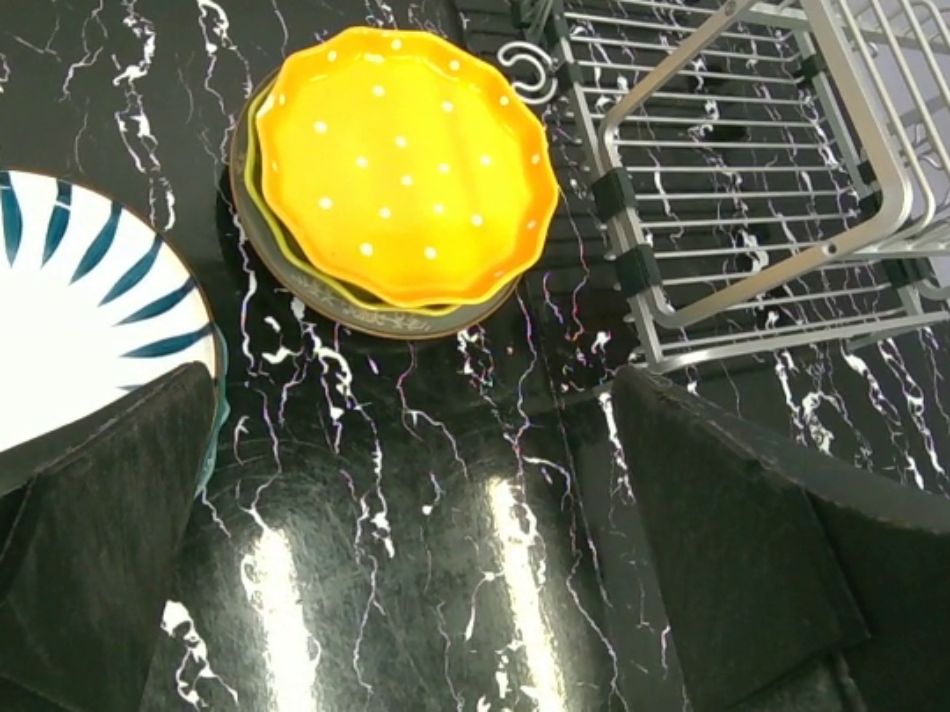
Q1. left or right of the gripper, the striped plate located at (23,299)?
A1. For the striped plate located at (23,299), it's left.

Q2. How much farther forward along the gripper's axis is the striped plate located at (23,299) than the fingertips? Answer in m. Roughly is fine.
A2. About 0.13 metres.

